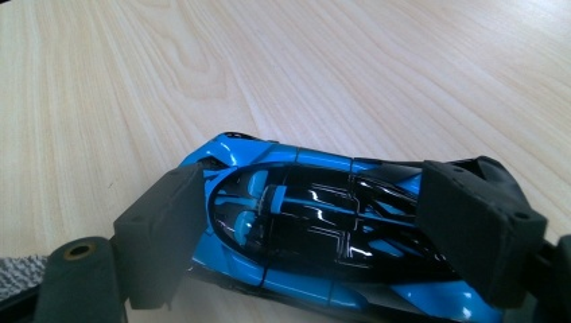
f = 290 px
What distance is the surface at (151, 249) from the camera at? That's 64 millimeters.
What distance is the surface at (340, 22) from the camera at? That's 214 millimeters.
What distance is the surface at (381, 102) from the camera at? That's 173 millimeters.
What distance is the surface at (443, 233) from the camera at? That's 79 millimeters.
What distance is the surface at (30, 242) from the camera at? That's 149 millimeters.
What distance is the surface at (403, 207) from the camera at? That's 109 millimeters.
